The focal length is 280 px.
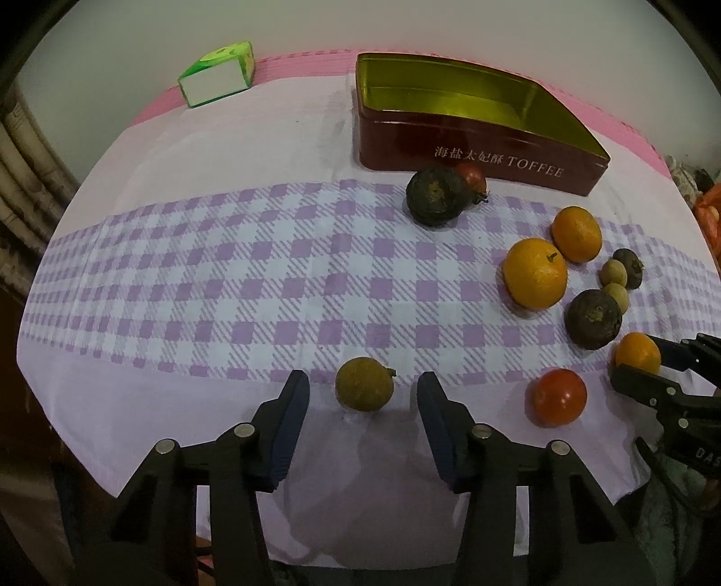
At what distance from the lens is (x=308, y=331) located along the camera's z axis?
0.466 feet

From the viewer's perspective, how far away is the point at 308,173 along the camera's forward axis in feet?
0.62

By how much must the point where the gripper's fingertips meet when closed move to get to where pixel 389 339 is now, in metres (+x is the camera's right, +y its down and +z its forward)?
(0.015, -0.017, 0.010)

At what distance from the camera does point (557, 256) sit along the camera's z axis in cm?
12.4

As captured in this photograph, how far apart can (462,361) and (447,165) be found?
144 millimetres

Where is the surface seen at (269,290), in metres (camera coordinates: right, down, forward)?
(-0.052, -0.008, 0.152)

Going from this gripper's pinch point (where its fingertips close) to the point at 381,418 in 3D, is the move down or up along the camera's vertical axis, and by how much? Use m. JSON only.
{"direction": "down", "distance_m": 0.020}

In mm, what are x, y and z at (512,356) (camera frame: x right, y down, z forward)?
(84, 29, 135)

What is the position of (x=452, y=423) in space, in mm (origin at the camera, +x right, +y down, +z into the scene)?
(30, 39, 81)

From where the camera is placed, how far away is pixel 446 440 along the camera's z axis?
0.253ft

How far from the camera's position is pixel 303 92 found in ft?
0.85

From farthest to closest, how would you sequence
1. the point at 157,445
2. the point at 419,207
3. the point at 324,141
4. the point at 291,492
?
the point at 324,141
the point at 419,207
the point at 291,492
the point at 157,445

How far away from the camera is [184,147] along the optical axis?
22.4 centimetres

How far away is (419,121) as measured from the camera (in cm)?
15.2

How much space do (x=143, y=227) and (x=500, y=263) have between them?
27.7 cm

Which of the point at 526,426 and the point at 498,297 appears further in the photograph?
the point at 498,297

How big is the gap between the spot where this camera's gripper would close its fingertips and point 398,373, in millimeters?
19

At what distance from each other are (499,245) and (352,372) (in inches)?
4.99

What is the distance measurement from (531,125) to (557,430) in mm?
336

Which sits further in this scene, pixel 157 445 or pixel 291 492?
pixel 291 492

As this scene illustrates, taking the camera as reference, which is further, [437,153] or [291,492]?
[437,153]

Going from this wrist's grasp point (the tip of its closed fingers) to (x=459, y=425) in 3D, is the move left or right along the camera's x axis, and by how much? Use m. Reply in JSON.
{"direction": "right", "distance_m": 0.032}

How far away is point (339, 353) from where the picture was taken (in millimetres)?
137

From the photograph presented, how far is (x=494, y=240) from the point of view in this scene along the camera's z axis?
0.17 metres

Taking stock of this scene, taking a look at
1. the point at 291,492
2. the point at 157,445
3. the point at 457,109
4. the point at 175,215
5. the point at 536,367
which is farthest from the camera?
the point at 457,109

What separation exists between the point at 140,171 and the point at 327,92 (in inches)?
9.36

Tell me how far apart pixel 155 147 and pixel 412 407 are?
15.42 inches
